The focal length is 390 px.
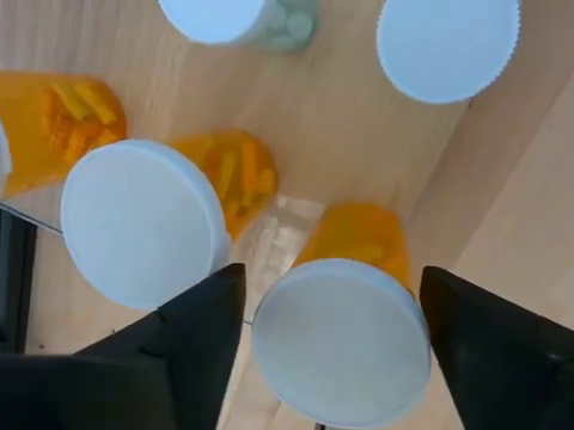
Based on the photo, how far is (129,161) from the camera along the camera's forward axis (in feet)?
0.31

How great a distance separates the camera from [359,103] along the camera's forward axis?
0.460ft

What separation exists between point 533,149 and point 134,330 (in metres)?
0.18

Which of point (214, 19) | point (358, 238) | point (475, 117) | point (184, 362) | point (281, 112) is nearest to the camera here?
point (184, 362)

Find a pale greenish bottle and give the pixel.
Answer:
(243, 18)

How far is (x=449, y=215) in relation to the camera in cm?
18.8

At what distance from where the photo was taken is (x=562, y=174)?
0.557ft

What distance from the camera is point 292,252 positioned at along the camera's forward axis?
16.7 cm

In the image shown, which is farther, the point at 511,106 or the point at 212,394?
the point at 511,106

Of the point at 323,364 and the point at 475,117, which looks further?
the point at 475,117

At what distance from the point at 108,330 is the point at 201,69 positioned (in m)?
0.20

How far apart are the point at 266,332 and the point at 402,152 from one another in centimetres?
8.4

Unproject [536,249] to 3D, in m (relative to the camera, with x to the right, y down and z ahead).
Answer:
(0.122, 0.017, 0.183)

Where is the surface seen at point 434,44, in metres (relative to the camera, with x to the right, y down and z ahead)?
(0.029, -0.033, 0.075)

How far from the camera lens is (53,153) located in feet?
0.44

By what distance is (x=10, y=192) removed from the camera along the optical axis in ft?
0.41

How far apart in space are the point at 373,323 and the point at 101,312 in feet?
0.77

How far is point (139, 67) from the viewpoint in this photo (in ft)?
0.51
